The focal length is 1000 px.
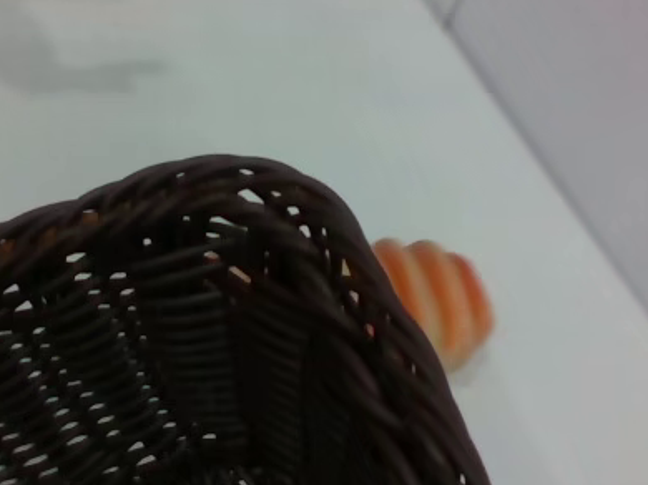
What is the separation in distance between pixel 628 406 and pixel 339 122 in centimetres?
21.9

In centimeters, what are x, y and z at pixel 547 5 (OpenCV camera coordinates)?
(12.5, -13.3, 58.8)

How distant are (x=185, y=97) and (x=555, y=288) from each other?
0.224m

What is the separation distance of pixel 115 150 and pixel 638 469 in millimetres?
292

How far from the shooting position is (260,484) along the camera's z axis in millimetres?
374

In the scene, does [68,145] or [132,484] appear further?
[68,145]

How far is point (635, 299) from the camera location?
21.41 inches

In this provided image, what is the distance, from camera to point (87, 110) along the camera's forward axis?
0.519 metres

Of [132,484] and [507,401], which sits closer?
[132,484]

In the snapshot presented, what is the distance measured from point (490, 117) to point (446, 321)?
0.226 m

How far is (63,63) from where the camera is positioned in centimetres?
54.1

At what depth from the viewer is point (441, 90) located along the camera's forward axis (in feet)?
2.106

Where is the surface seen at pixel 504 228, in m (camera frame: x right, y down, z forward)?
(0.099, -0.008, 0.563)

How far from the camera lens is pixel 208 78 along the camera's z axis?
1.866 feet

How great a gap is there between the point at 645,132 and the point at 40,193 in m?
0.305

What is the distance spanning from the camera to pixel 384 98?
614 millimetres

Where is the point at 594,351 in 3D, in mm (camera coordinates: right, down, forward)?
(135, 55, 517)

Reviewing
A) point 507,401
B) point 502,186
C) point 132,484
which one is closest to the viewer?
point 132,484

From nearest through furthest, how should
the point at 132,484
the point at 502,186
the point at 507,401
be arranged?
the point at 132,484, the point at 507,401, the point at 502,186

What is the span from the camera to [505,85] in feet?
2.051

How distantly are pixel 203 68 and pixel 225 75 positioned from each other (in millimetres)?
13

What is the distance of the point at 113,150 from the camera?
1.647 feet

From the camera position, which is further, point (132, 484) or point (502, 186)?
point (502, 186)
